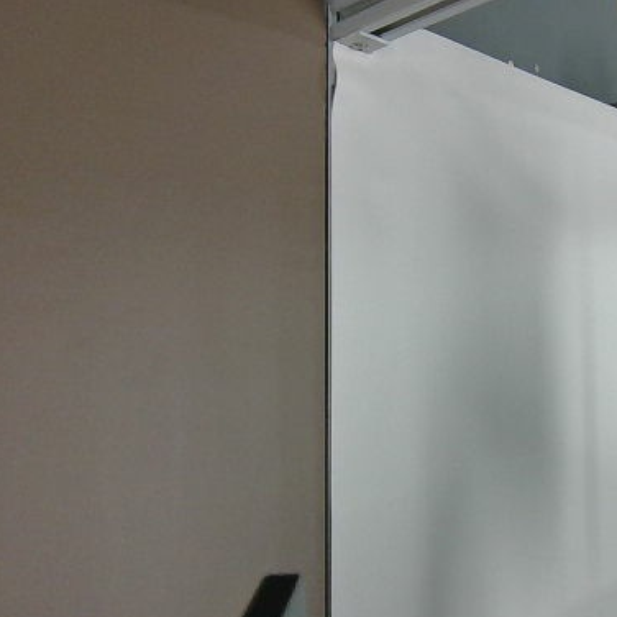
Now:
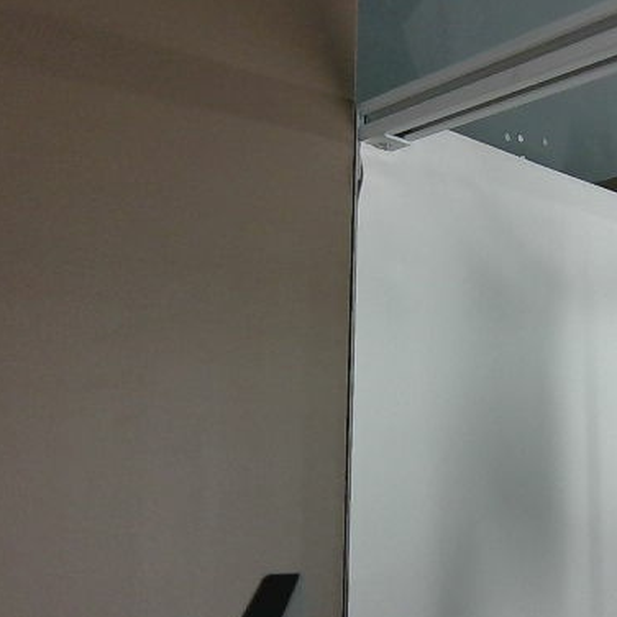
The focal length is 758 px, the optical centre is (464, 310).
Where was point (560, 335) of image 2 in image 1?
[554, 258]
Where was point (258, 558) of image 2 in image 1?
[230, 495]
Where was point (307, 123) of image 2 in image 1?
[272, 19]
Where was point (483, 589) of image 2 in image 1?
[474, 524]
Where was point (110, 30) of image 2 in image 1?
out of view
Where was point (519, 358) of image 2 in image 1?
[510, 282]
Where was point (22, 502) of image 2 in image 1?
out of view
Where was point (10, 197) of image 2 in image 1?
out of view
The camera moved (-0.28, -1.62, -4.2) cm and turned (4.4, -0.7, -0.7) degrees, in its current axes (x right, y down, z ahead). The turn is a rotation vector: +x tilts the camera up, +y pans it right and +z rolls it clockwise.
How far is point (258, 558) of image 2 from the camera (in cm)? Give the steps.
In image 1: (230, 495)
Lens distortion: small
Corrected for the turn = (230, 495) rotated by (-4.4, 0.7, 0.7) degrees = (232, 554)
Disparity in x = 232 − 258 = -26 px
Pixels from centre = 232 − 464 = -232 px
Depth = (focal length × move right − pixels from centre × move ahead) ÷ disparity = (758 × (-0.28) − (-232) × (-4.2)) ÷ (-26) = (-212.24 − 974.4) ÷ (-26) = -1186.64 ÷ (-26) = 45.6 cm
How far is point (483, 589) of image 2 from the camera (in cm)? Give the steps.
In image 1: (474, 524)
Lens distortion: small
Corrected for the turn = (474, 524) rotated by (-4.4, 0.7, 0.7) degrees = (481, 589)
Disparity in x = 481 − 483 = -2 px, too small to triangulate
Estimated depth ≈ 58.6 cm
